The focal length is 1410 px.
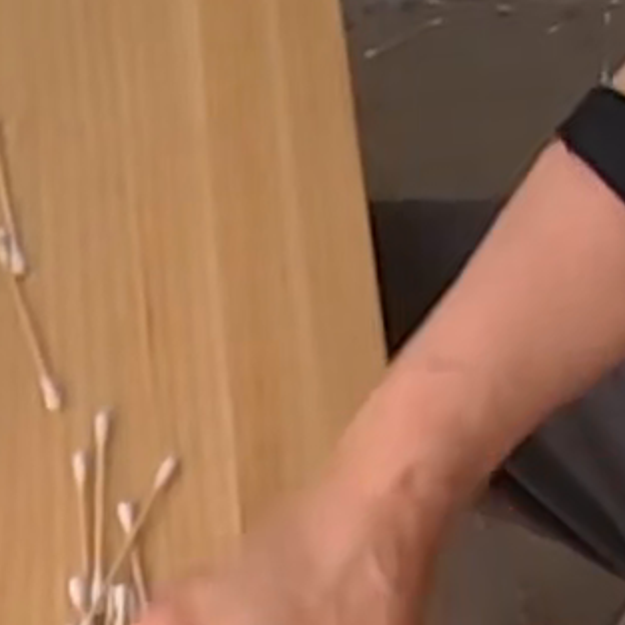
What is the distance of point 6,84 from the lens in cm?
55.5

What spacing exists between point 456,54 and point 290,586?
69.7 centimetres

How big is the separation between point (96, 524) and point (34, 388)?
0.179 ft

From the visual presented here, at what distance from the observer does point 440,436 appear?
371 millimetres

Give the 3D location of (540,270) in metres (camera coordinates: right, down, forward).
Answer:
(0.061, -0.011, 0.374)

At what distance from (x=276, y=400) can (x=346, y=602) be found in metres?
0.15

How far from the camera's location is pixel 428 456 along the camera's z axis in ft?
1.22

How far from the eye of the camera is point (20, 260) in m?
0.53

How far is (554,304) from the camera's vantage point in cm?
37.3

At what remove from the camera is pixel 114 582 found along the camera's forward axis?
486mm

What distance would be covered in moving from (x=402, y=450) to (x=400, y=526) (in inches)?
0.76

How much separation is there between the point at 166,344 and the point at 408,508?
6.85 inches

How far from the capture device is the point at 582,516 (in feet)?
1.77

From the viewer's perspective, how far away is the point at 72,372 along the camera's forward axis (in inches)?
20.35

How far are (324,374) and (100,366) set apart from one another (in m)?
0.08

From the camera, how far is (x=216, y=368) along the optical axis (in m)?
0.52

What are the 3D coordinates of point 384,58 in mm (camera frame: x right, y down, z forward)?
(52, -185, 1020)

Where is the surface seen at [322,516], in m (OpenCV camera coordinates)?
(0.003, 0.053, 0.380)
